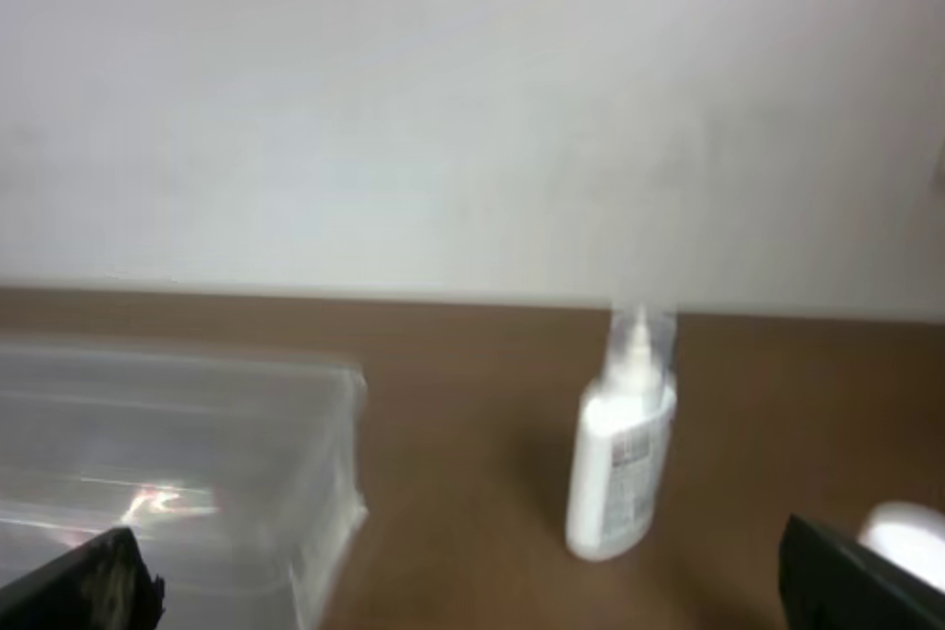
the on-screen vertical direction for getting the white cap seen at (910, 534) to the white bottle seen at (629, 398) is up
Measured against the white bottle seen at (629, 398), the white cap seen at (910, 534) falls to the right in the image.
